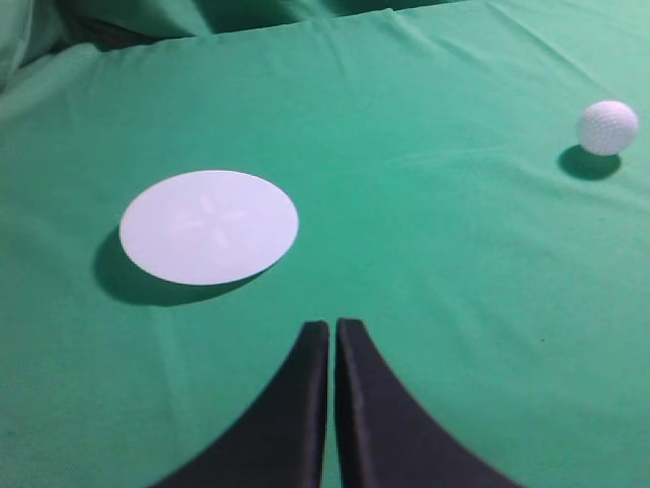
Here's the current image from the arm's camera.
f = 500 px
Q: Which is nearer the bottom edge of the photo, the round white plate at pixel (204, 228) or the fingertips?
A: the fingertips
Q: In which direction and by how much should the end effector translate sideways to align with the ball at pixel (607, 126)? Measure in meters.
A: right by 0.194
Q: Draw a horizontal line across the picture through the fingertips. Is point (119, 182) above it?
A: yes
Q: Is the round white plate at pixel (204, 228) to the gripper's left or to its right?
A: left
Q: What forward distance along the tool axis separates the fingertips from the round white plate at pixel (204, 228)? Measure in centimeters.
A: 21.2
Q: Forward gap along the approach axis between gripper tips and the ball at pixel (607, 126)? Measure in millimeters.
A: 254
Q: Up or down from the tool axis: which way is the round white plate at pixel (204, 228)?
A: down
